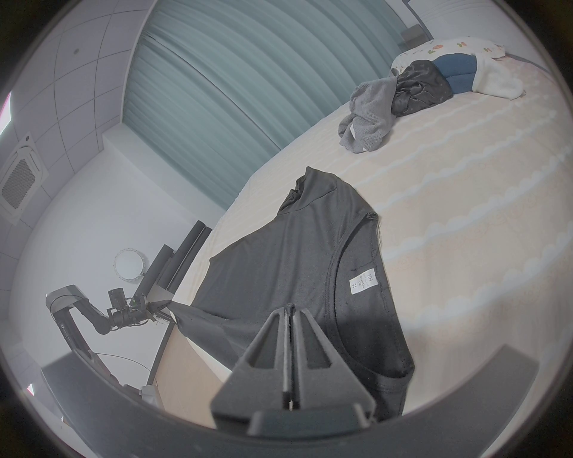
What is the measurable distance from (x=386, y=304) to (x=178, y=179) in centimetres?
294.1

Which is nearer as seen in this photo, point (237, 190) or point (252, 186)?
point (252, 186)

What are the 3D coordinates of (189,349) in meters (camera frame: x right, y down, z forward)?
(-0.961, 1.203, 1.133)

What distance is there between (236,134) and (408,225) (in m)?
1.947

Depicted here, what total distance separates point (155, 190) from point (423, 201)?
293.4 centimetres

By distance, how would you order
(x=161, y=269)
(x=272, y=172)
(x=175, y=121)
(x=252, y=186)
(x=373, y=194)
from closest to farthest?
1. (x=373, y=194)
2. (x=272, y=172)
3. (x=252, y=186)
4. (x=175, y=121)
5. (x=161, y=269)

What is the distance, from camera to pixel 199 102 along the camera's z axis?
4.286ft

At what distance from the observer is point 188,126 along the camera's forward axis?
5.113 feet

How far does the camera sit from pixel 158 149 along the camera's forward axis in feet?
6.144

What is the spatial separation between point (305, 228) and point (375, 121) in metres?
0.277

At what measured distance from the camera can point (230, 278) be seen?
0.392 m

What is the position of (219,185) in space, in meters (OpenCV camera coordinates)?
(-1.064, -0.687, 2.303)

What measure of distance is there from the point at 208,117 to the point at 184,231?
172.2 centimetres

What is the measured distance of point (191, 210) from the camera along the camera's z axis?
2.303m

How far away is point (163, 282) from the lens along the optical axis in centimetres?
174.1

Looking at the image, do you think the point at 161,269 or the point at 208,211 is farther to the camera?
the point at 208,211

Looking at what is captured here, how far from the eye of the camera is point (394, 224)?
16.6 centimetres

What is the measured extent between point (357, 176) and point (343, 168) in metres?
0.067

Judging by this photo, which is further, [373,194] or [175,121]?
[175,121]

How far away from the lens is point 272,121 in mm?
1381

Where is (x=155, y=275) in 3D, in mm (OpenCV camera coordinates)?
(-1855, 666, 1731)

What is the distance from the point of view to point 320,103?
114.1 centimetres

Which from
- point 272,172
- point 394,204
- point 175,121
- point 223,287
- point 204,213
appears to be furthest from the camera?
point 204,213
